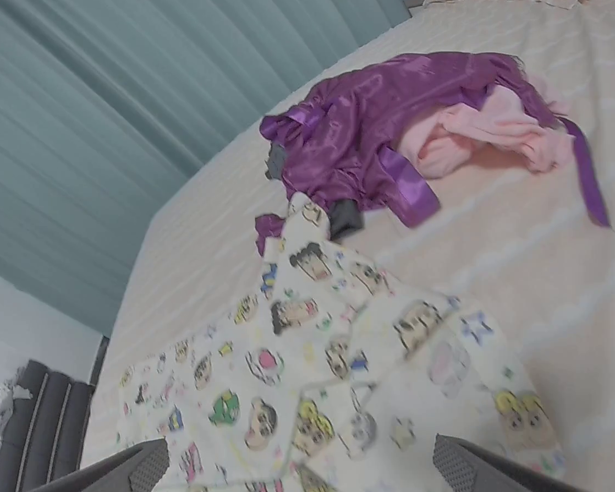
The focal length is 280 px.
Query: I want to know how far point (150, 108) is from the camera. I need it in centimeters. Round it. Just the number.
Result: 125
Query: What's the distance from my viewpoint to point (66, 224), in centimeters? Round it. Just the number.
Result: 144
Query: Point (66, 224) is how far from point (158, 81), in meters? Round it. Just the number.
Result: 1.04
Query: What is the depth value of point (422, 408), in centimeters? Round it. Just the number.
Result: 17
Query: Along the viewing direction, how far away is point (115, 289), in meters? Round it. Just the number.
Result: 1.81
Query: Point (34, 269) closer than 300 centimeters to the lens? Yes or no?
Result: Yes
